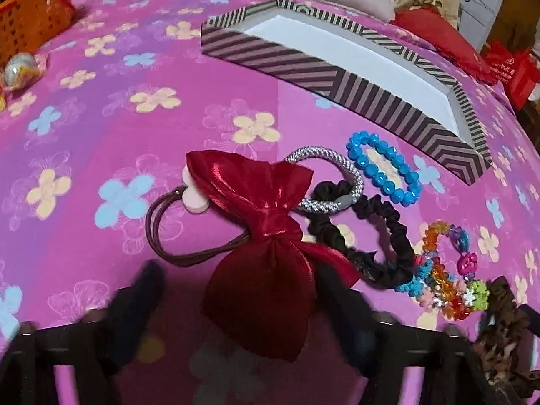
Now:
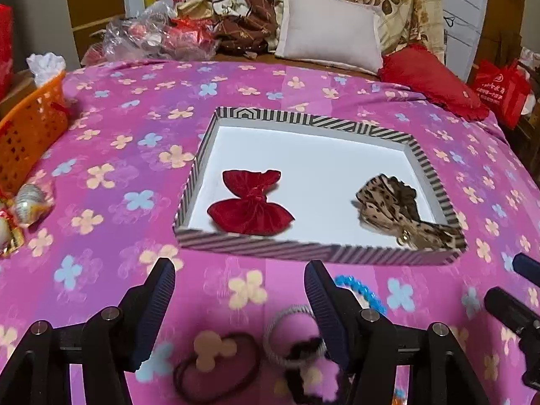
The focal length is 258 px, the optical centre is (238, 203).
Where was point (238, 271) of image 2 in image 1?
[245, 111]
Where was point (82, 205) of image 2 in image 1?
[76, 67]
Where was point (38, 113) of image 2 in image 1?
[45, 4]
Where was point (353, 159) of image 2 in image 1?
[366, 60]
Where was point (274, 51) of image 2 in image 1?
out of view
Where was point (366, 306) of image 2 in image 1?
[394, 171]
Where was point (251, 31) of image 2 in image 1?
out of view
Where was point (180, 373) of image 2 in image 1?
[157, 216]
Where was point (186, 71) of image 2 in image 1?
out of view
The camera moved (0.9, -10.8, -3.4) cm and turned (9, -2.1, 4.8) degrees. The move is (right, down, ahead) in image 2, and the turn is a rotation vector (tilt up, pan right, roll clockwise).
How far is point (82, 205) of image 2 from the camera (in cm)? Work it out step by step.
In image 1: (76, 67)
Lens distortion: too large to triangulate
Depth: about 29.2 cm
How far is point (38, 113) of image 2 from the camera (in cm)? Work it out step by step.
In image 1: (45, 4)
Lens distortion: too large to triangulate
Depth: about 33.0 cm
